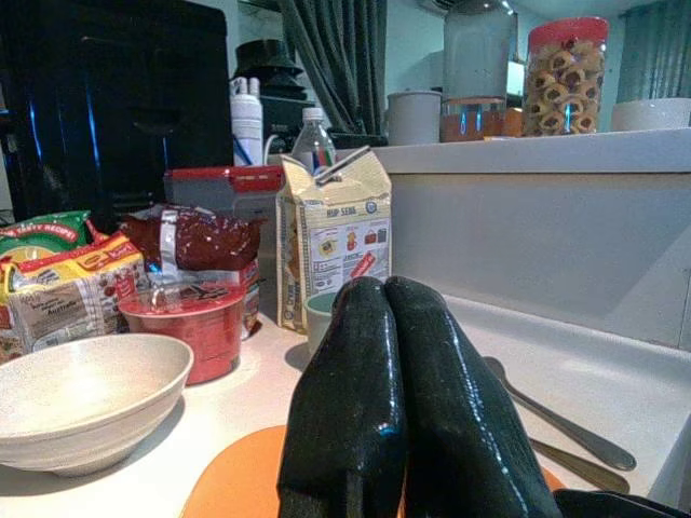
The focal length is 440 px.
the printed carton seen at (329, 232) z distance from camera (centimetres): 56
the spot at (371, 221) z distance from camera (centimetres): 60
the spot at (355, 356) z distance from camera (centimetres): 6
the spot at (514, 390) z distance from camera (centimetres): 43
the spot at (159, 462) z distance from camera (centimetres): 34
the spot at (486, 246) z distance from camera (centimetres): 57
